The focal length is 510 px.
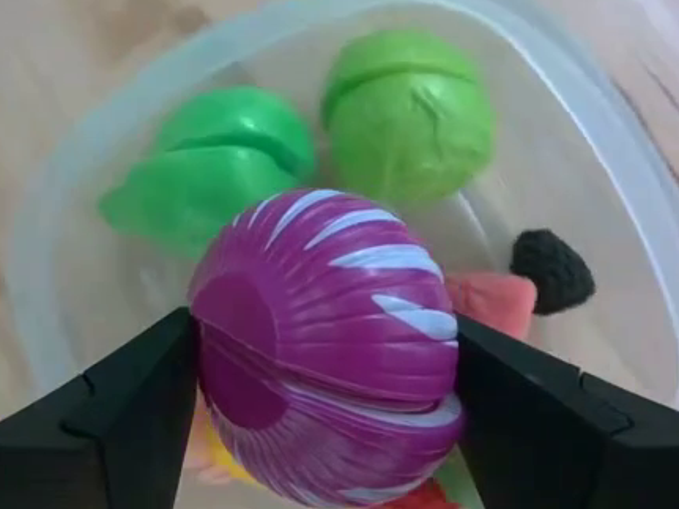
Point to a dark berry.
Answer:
[553,268]

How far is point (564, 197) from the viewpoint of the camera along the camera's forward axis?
191mm

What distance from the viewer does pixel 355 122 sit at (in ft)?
0.472

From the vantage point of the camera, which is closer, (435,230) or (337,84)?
(337,84)

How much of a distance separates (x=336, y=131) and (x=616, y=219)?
111 millimetres

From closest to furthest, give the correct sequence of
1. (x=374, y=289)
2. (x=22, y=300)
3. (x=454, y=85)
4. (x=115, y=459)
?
(x=115, y=459) → (x=374, y=289) → (x=454, y=85) → (x=22, y=300)

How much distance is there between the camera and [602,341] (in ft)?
0.627

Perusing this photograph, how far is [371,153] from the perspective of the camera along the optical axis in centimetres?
14.5

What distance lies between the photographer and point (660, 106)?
0.643ft

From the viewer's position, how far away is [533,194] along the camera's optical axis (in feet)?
0.619

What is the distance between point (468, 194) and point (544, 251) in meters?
0.032

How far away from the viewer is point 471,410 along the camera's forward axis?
3.61 inches

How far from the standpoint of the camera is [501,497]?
0.276 ft

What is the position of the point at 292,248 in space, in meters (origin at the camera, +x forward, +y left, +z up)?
(0.085, 0.008, 0.001)

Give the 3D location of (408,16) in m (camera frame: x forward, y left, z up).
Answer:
(0.189, -0.025, 0.087)

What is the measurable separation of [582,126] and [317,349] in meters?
0.157

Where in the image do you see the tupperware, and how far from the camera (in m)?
[62,211], 0.175 m

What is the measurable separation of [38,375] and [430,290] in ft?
0.507

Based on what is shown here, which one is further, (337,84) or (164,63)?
(164,63)
